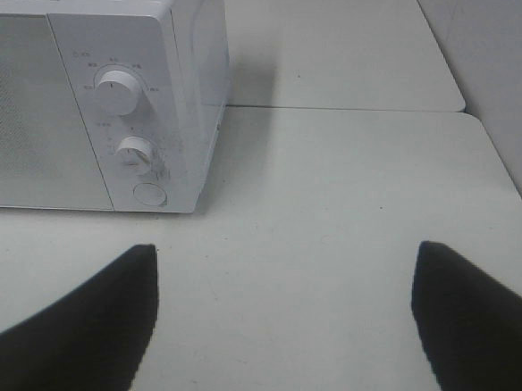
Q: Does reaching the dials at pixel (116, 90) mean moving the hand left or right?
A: left
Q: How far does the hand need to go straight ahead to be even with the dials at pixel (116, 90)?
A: 11.3 in
